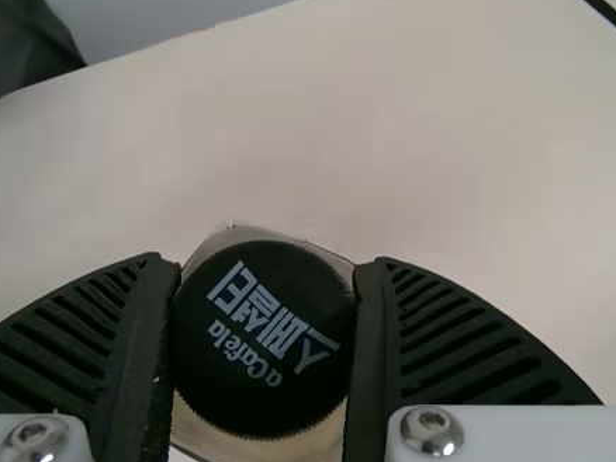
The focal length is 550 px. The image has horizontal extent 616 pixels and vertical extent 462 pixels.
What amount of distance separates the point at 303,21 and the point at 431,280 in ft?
1.24

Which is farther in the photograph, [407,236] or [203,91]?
[203,91]

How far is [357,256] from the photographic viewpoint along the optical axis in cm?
34.6

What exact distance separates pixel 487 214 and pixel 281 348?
29.4 centimetres

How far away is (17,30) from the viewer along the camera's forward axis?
0.35 metres

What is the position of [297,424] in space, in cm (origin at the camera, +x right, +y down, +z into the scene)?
(-0.2, 3.8, 10.7)

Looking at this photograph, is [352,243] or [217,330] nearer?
[217,330]

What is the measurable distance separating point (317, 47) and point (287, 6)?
0.05 m

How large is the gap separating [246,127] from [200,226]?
0.09 meters

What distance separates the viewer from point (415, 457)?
0.07 m

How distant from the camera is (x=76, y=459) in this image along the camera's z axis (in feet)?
0.21

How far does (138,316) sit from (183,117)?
1.011 feet

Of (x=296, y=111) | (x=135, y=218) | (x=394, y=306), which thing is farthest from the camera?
(x=296, y=111)

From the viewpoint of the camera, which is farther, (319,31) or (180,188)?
(319,31)

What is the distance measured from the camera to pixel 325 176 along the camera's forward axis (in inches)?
14.66

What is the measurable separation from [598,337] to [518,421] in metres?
0.31

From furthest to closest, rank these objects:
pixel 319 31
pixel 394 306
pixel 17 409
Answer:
pixel 319 31, pixel 394 306, pixel 17 409

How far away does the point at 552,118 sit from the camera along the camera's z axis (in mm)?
416

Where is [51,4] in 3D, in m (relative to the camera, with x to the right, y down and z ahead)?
(-0.263, -0.232, 0.553)

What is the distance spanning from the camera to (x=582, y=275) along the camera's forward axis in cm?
35.3

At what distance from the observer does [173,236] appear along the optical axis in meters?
0.34

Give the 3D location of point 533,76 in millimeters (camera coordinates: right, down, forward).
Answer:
(181, -124, 437)

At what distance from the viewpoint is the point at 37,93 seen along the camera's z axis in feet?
1.26
